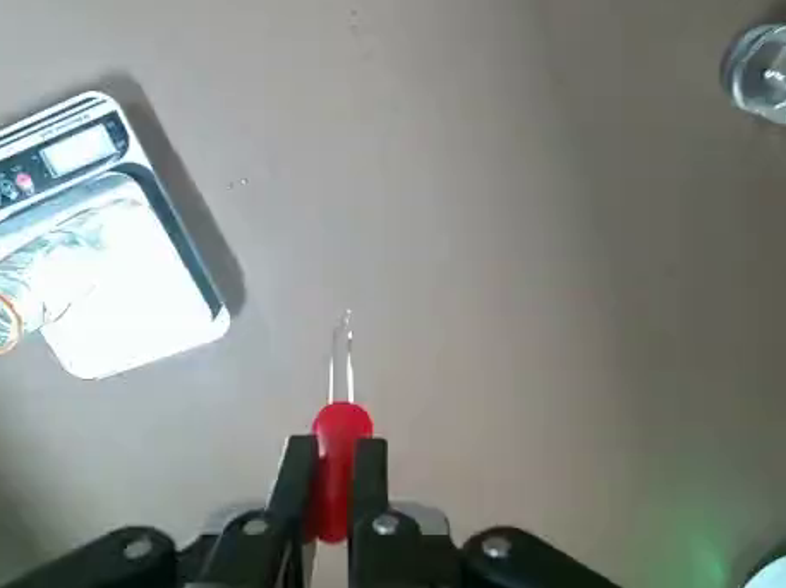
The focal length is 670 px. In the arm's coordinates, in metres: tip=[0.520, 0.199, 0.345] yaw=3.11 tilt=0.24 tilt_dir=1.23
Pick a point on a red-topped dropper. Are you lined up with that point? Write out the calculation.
Red-topped dropper: at (338, 443)
Going straight down, the gripper lands at: (401, 152)
Gap right in the picture ≈ 0.000 m
Gap up in the picture ≈ 0.005 m, after correcting for the viewing angle (in raw pixels, the point is below the landing spot)
Picture right, in the arm's axes = (cos(yaw), sin(yaw)) = (cos(3.11), sin(3.11)) = (-1.000, 0.032)
Picture up, in the arm's axes = (-sin(yaw), cos(yaw)) = (-0.032, -1.000)
Move = gap right * picture right + gap up * picture up = 0.000 * (-1.000, 0.032) + 0.005 * (-0.032, -1.000) = (0.000, -0.005) m
Target = tip + move = (0.520, 0.199) + (0.000, -0.005) = (0.520, 0.194) m
Length of the move = sqrt(0.000^2 + (-0.005)^2) = 0.005 m
Lined up (within 0.02 m)? 0.005 < 0.02, so yes
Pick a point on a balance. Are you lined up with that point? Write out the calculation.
Balance: at (88, 235)
Going straight down, the gripper lands at: (401, 152)
Gap right in the picture ≈ -0.221 m
Gap up in the picture ≈ -0.054 m
Picture right, in the arm's axes = (cos(yaw), sin(yaw)) = (cos(3.11), sin(3.11)) = (-1.000, 0.032)
Picture up, in the arm's axes = (-sin(yaw), cos(yaw)) = (-0.032, -1.000)
Move = gap right * picture right + gap up * picture up = -0.221 * (-1.000, 0.032) + (-0.054) * (-0.032, -1.000) = (0.223, 0.047) m
Target = tip + move = (0.520, 0.199) + (0.223, 0.047) = (0.743, 0.246) m
Length of the move = sqrt(0.223^2 + 0.047^2) = 0.228 m
Lined up (within 0.02 m)? 0.228 >= 0.02, so no
